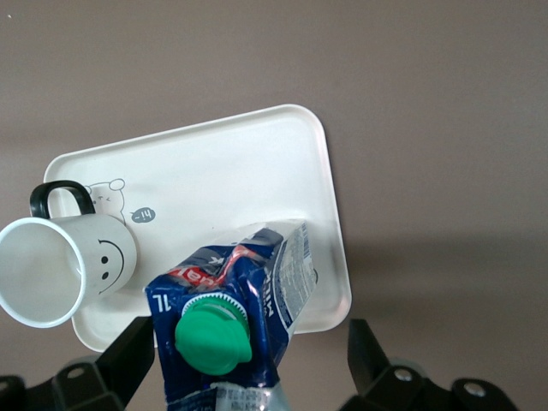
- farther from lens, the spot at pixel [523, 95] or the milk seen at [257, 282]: the spot at pixel [523, 95]
